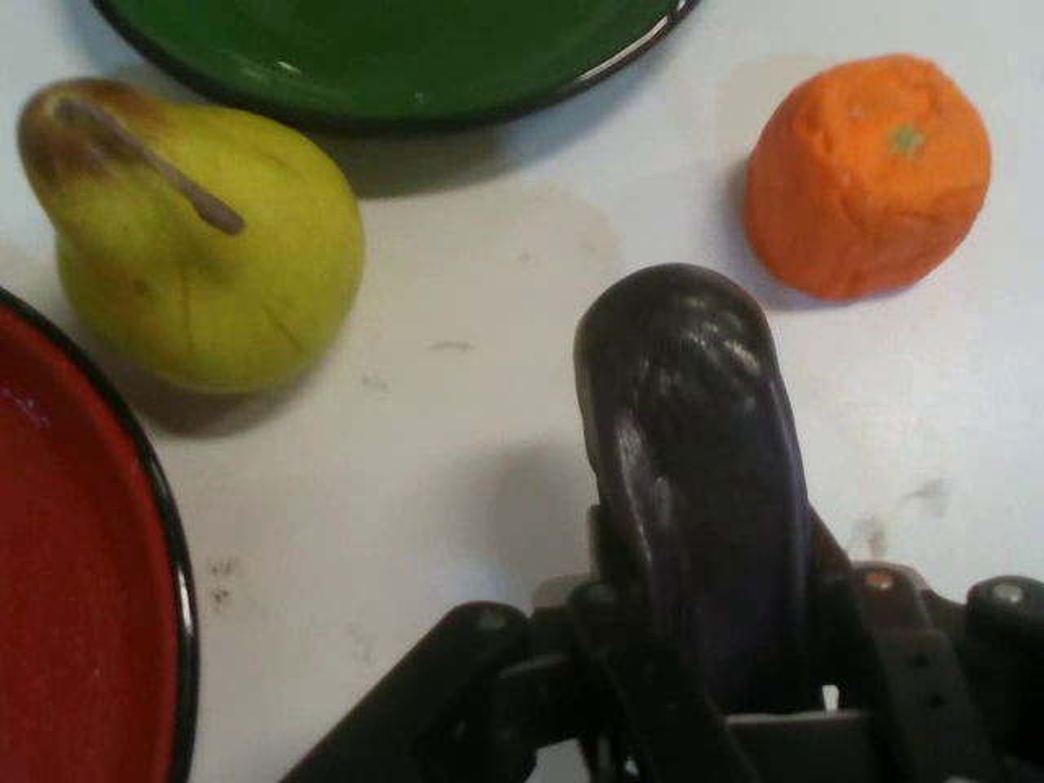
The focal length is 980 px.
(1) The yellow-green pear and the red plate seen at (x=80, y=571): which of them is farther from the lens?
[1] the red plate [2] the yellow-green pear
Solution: [1] the red plate
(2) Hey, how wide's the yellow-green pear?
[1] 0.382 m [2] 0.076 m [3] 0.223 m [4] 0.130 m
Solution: [2] 0.076 m
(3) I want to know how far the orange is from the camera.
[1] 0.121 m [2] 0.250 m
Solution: [2] 0.250 m
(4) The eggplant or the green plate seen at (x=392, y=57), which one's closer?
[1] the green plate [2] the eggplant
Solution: [2] the eggplant
